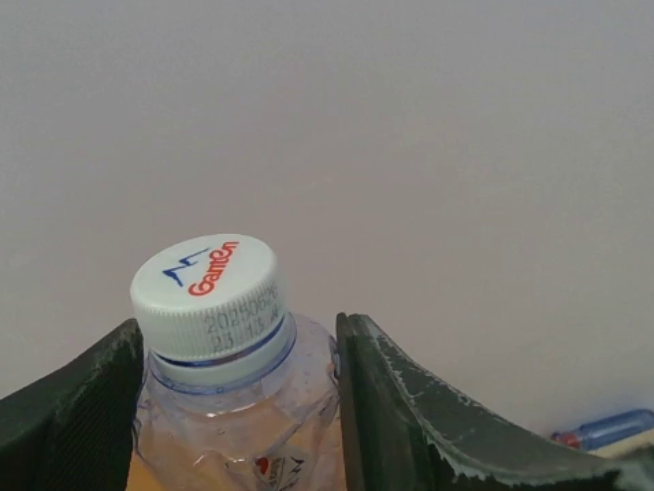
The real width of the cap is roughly 3.1 cm.
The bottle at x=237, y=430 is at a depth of 12.8 cm.
